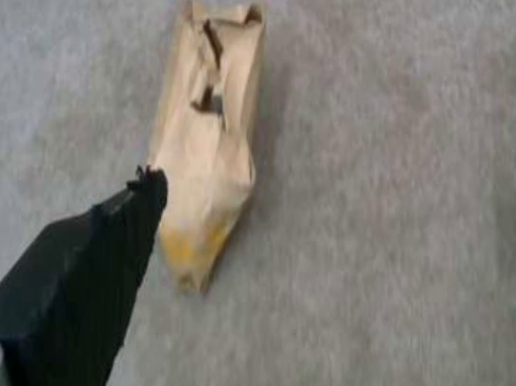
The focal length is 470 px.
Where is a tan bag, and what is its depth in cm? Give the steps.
Pixel: (205, 114)
Endpoints: (150, 144), (250, 149)
Size in pixels = √((250 - 150)² + (149 - 144)²) = 100 px
True size ≈ 7.3 cm
Depth = focal length × true size / size in pixels = 470 × 7.3 / 100 = 34.3 cm
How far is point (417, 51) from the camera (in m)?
0.409
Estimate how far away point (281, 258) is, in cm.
34.1
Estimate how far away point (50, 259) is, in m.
0.084
